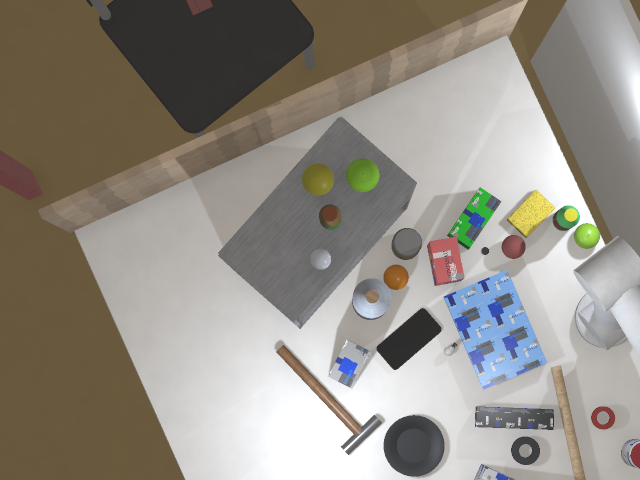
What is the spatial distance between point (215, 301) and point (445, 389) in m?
0.585

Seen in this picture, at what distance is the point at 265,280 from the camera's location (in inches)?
154.94

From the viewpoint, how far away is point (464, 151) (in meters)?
4.569

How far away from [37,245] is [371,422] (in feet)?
4.691

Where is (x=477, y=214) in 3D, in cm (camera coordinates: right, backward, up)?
(36.9, -448.2, 6.0)

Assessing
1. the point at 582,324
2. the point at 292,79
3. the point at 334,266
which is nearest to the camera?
the point at 334,266

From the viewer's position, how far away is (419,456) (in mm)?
4517

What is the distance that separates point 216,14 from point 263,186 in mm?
706

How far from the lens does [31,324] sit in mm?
5487

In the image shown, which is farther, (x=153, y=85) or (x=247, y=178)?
(x=153, y=85)

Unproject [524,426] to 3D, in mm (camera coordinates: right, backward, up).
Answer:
(480, -4486, -437)

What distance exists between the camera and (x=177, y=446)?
4530 mm

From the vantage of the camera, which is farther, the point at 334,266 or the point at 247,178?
the point at 247,178

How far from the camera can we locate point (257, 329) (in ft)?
14.915

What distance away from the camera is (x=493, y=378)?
4.502 m

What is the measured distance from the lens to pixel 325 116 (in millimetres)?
4567

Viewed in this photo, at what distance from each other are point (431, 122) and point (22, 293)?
151.3 cm
